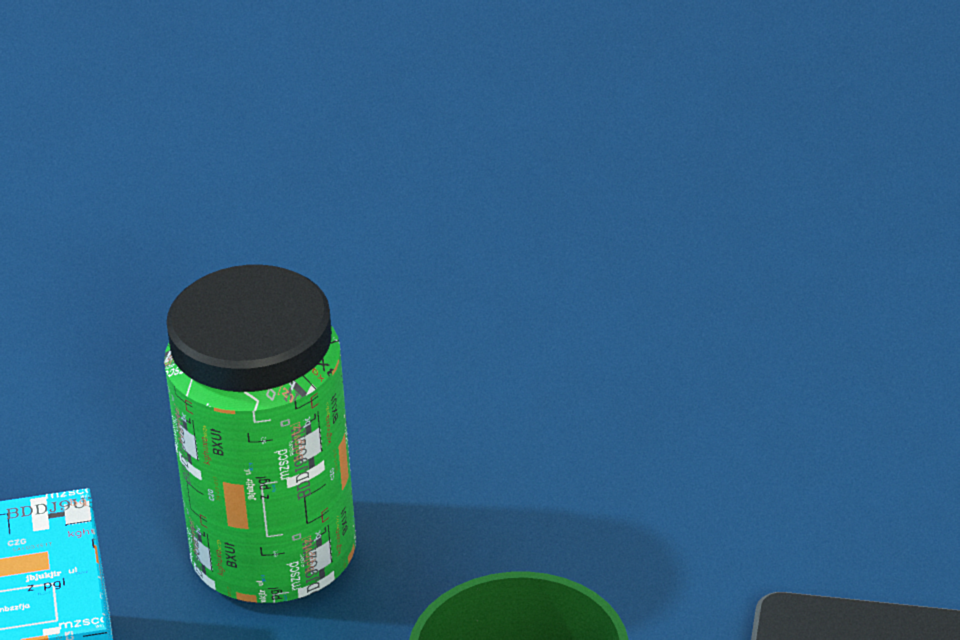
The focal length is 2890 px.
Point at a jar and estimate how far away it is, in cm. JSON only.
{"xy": [260, 433], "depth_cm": 106.0}
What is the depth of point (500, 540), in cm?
114.6
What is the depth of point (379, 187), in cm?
133.0
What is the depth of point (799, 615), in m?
1.097
